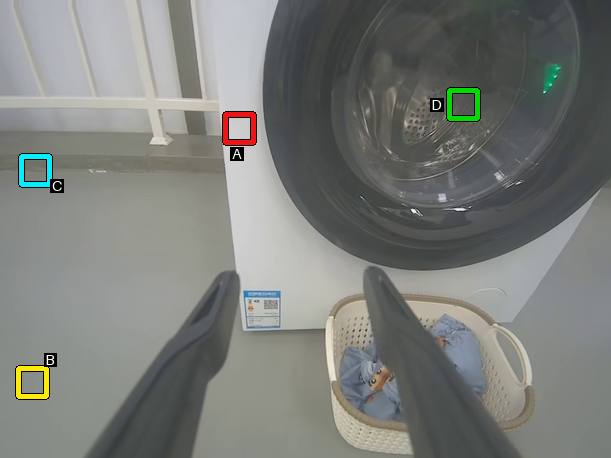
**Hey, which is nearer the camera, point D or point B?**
Point D

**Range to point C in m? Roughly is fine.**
1.07 m

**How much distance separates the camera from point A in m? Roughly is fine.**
0.38 m

